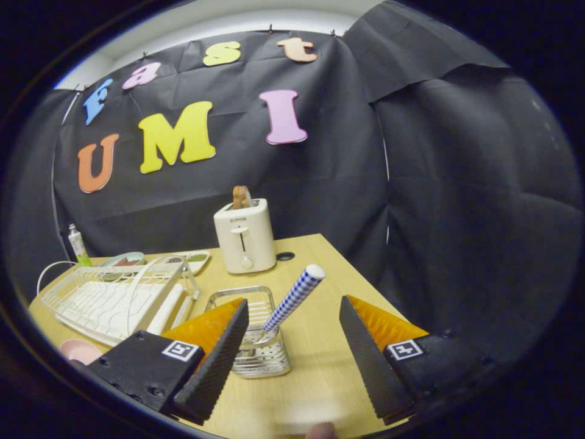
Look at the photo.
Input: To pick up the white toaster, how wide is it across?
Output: approx. 122 millimetres
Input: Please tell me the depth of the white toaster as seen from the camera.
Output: approx. 396 millimetres
